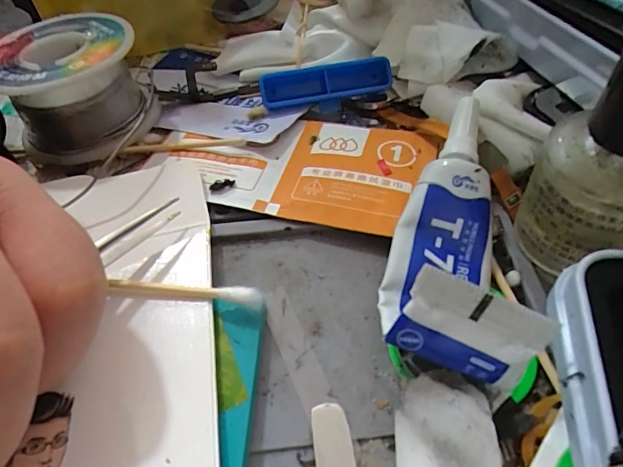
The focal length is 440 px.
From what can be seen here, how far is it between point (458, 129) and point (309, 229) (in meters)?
0.056

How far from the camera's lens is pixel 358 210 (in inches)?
5.40

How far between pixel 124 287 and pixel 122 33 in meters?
0.099

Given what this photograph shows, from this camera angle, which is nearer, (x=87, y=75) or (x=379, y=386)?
(x=379, y=386)

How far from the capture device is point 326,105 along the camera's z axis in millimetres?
174

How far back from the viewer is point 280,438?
0.103 meters

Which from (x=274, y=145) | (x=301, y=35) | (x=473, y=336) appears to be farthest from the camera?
(x=301, y=35)

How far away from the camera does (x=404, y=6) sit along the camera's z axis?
0.189 meters

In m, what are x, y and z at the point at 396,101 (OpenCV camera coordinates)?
(0.035, -0.055, 0.180)

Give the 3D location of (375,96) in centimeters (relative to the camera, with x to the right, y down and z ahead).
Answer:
(2.7, -5.7, 18.0)

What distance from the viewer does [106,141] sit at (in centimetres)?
16.4

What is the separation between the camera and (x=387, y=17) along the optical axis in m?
0.191

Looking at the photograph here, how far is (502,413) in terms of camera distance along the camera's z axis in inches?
4.09

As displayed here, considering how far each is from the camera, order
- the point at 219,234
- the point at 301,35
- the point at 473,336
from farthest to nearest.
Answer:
the point at 301,35, the point at 219,234, the point at 473,336

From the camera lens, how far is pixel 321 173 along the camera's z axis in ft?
0.485

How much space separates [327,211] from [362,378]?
0.052m

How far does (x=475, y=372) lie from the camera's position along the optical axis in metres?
0.093

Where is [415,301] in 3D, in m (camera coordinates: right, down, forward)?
(0.021, 0.014, 0.090)

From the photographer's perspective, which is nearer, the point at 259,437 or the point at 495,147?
the point at 259,437

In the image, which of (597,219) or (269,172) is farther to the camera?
(269,172)

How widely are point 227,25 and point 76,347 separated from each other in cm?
16.7

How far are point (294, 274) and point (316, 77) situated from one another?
90mm

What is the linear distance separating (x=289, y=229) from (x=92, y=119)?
88 mm
